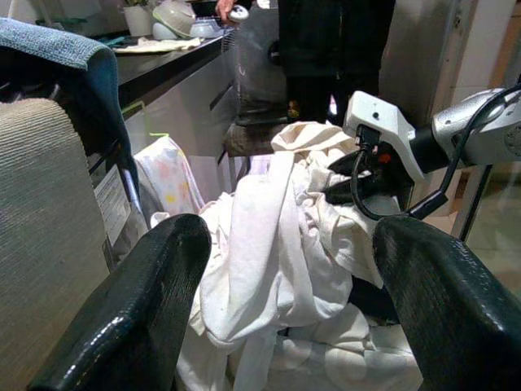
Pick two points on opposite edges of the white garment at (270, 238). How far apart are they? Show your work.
Physical size ≈ 17.8 cm
Edge pixels: (234, 196), (336, 314)
Apparent size = √((336 - 234)² + (314 - 196)²) = 156 px
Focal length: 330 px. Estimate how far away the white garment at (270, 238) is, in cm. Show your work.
Depth = focal length · physical size / apparent size = 330 · 17.8 / 156 = 37.7 cm
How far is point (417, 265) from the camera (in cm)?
7.8
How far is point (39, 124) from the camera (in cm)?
21.4
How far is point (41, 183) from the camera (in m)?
0.209
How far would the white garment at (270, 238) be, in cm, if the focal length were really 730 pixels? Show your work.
Depth = focal length · physical size / apparent size = 730 · 17.8 / 156 = 83.3 cm
